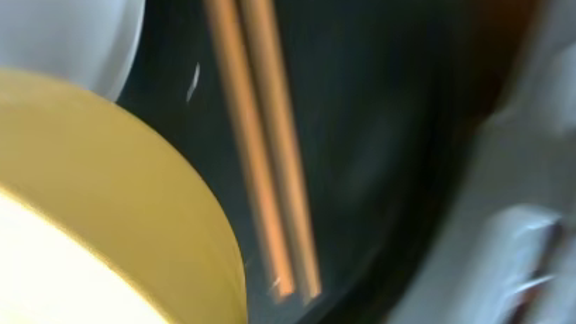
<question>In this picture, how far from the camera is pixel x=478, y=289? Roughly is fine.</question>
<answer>194mm</answer>
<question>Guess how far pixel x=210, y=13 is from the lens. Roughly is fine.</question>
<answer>238mm</answer>
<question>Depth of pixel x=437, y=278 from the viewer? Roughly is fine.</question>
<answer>221mm</answer>
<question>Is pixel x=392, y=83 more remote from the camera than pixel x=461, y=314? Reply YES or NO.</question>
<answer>YES</answer>
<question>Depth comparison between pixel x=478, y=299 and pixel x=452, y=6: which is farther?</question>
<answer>Pixel x=452, y=6</answer>
